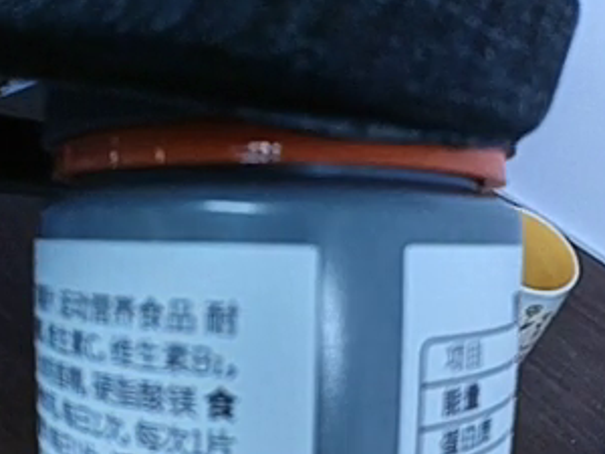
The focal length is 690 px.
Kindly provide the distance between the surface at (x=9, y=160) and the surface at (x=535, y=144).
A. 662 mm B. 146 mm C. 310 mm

A.

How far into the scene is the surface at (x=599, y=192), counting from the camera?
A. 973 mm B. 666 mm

B.

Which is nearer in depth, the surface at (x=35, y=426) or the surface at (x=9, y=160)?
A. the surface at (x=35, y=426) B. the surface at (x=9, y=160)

B.

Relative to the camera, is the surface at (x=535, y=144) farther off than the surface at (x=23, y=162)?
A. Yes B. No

A.

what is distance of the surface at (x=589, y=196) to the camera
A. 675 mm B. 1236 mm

A.

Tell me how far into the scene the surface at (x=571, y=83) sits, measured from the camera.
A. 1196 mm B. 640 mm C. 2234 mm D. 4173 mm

B.

